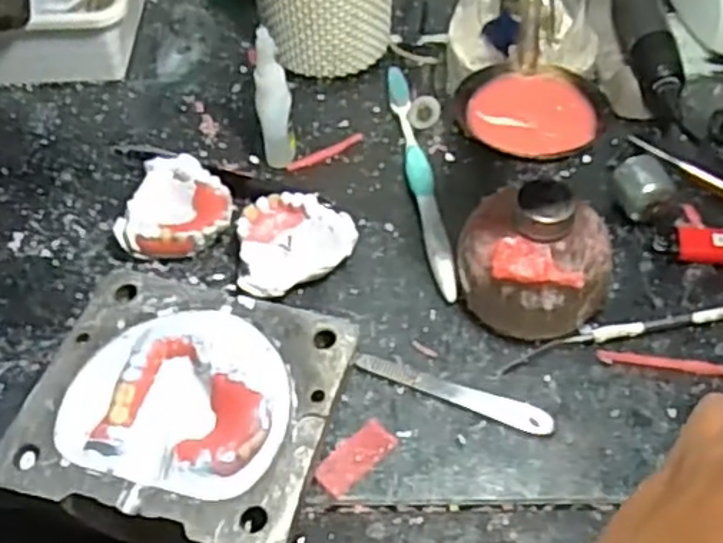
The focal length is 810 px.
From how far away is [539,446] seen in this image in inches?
14.77

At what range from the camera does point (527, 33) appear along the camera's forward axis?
0.39m

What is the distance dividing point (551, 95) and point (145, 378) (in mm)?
229

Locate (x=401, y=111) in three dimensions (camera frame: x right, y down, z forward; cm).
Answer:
(2.6, -10.3, 51.4)

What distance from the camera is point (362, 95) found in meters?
0.54

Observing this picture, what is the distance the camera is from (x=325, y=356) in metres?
0.36

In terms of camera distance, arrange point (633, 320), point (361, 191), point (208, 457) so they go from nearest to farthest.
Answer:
point (208, 457), point (633, 320), point (361, 191)

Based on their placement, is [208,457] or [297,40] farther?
[297,40]

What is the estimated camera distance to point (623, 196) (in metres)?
0.45

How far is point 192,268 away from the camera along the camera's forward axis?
44.8 cm

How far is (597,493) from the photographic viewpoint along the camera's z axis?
0.36 meters

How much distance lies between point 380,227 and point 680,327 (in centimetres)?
17.1

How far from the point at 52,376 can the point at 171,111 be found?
0.749 feet

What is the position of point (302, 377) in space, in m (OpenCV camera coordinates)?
(-0.026, 0.046, 0.355)

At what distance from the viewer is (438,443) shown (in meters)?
0.38

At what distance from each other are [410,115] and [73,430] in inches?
11.09

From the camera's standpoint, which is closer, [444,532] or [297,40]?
[444,532]

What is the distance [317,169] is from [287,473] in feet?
0.72

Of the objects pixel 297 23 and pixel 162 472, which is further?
pixel 297 23

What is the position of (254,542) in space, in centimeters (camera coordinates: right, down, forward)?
(-4.1, 10.3, 31.1)

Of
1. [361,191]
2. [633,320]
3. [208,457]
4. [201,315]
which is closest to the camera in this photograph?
[208,457]

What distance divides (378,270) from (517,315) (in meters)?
0.09

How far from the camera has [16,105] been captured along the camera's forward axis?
53.5cm
